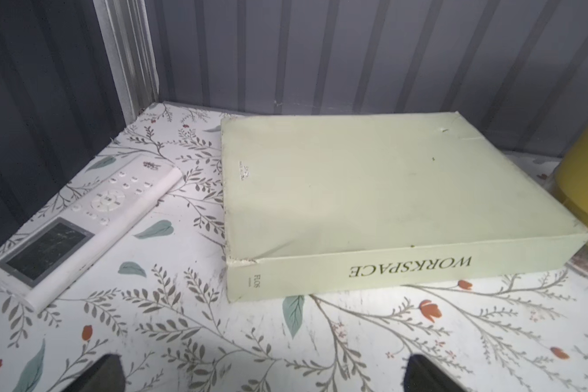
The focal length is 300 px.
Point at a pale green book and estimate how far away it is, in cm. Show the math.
Position in the image: (364, 202)
Opposite edges: (225, 210), (546, 191)
Apparent size = sqrt((546 - 225)**2 + (210 - 191)**2) = 322 px
Actual size ~ 26.6 cm
Distance from the camera = focal length * actual size / apparent size = 300 * 26.6 / 322 = 24.8 cm
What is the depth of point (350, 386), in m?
0.177
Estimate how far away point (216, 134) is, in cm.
36.8
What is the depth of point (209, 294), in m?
0.214
